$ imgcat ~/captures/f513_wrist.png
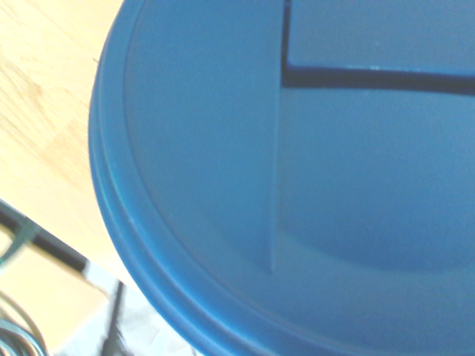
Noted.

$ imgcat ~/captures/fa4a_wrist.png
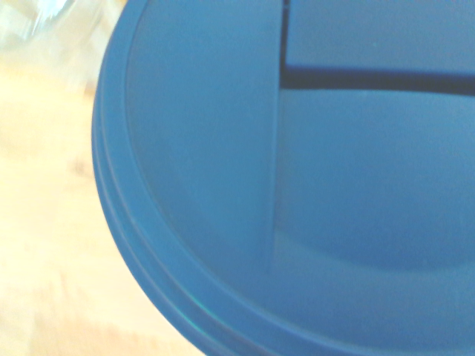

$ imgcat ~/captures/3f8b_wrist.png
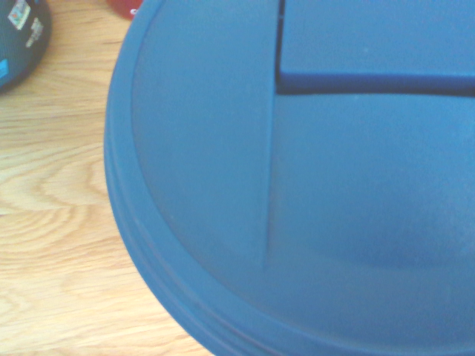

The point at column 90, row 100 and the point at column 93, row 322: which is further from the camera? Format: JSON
{"estimate": "point at column 90, row 100"}

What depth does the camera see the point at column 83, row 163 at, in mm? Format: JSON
{"estimate_mm": 352}

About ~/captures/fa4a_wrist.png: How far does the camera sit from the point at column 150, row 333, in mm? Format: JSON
{"estimate_mm": 341}

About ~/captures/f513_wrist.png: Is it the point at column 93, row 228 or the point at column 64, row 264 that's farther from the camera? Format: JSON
{"estimate": "point at column 64, row 264"}

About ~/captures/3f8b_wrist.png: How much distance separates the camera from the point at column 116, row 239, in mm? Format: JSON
{"estimate_mm": 333}

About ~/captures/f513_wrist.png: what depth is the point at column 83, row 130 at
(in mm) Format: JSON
{"estimate_mm": 374}

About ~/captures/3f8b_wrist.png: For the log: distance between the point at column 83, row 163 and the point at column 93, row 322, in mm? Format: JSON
{"estimate_mm": 119}

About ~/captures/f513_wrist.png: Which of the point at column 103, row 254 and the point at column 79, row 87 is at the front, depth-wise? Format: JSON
{"estimate": "point at column 79, row 87"}

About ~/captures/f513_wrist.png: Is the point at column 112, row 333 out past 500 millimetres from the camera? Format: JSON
{"estimate": true}

